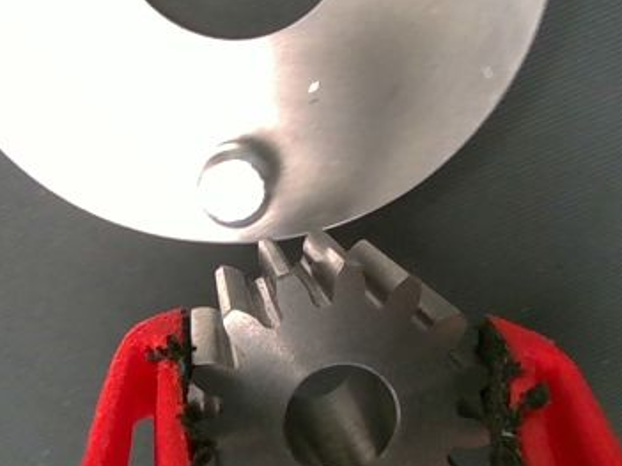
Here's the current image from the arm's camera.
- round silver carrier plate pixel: (77, 77)
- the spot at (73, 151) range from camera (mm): 142
